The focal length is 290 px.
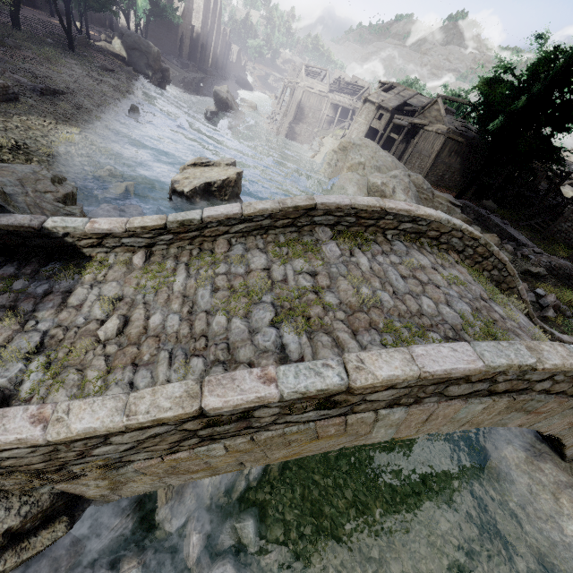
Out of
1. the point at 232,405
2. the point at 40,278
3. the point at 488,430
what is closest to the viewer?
the point at 232,405

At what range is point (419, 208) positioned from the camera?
240 inches

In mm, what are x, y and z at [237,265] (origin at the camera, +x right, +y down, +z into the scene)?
(-887, -382, 5207)

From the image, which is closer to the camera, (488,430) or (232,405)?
(232,405)

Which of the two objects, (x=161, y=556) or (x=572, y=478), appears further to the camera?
(x=572, y=478)

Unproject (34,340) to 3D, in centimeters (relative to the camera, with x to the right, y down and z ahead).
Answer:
(-360, 77, 409)

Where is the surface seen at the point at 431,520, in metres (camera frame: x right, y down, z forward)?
(3.22, 5.18, 6.34)

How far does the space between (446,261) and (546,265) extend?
16301mm

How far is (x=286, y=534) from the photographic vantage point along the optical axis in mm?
5301

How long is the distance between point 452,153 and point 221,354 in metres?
37.5

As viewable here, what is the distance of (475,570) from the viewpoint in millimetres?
5895

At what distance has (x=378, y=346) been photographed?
153 inches

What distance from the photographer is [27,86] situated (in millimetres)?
13898

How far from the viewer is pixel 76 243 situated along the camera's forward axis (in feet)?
17.8

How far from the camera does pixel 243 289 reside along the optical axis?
15.5 feet

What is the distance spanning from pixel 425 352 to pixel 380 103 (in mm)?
47814

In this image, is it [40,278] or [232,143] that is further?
[232,143]

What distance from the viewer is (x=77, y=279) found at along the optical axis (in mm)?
5082

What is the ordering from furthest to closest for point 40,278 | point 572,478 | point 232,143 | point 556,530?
1. point 232,143
2. point 572,478
3. point 556,530
4. point 40,278

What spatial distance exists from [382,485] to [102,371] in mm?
6472

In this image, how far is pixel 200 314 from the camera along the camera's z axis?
4.41 metres

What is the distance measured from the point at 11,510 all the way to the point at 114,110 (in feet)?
70.3

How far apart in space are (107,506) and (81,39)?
38909mm
